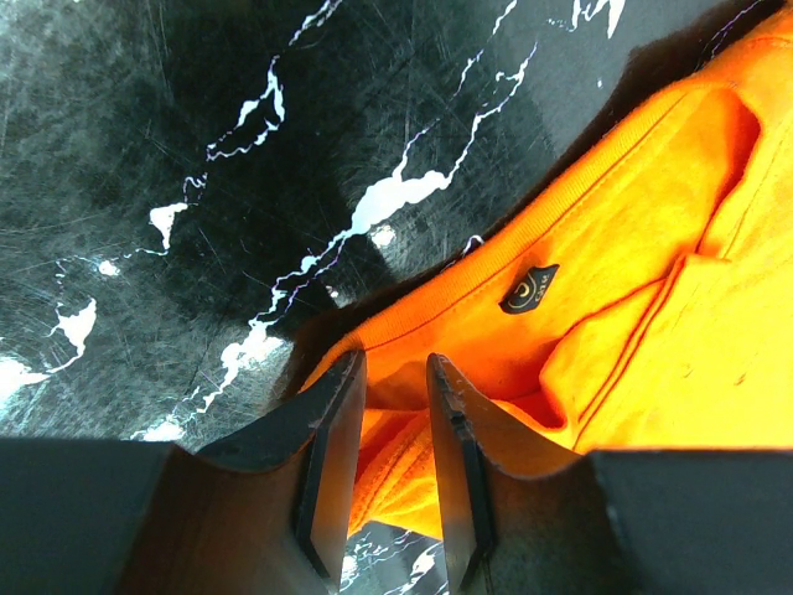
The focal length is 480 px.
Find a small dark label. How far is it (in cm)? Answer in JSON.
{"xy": [527, 296], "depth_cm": 15.3}
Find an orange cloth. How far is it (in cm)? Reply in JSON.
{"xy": [657, 341], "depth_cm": 20.9}
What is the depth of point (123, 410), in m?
0.131
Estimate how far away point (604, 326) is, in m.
0.190
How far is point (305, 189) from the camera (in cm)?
11.3
